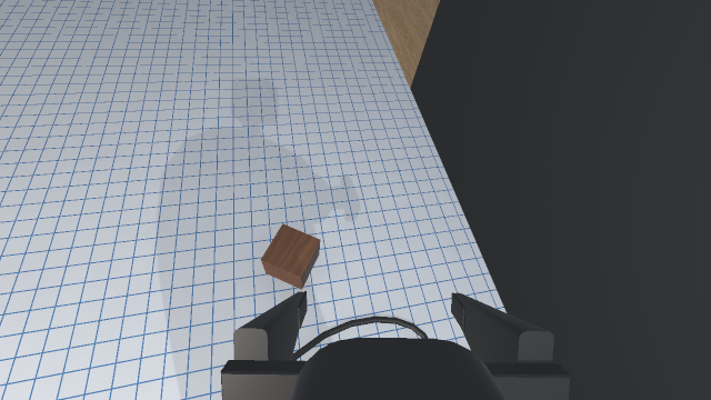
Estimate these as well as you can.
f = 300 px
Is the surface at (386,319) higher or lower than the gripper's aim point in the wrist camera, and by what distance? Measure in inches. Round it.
A correction of 3 inches down.
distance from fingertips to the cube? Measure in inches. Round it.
Around 6 inches to the cube.
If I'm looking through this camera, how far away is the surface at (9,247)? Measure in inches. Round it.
Around 12 inches.
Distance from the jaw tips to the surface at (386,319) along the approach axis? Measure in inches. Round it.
Approximately 6 inches.
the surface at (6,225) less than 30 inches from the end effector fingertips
yes
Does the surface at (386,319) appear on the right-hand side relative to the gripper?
yes
